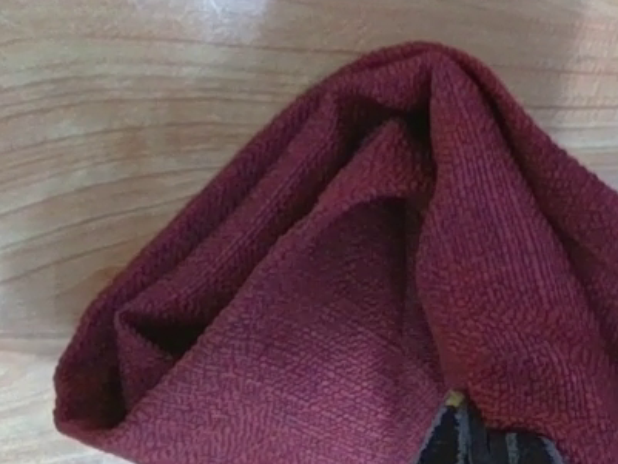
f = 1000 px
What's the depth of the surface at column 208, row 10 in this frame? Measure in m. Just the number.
0.154

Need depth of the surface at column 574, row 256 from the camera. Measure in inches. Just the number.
5.7

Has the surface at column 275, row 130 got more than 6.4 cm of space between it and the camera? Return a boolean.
True

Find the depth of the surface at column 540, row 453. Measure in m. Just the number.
0.113

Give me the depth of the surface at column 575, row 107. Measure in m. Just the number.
0.186

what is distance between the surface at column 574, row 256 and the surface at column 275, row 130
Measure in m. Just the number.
0.050

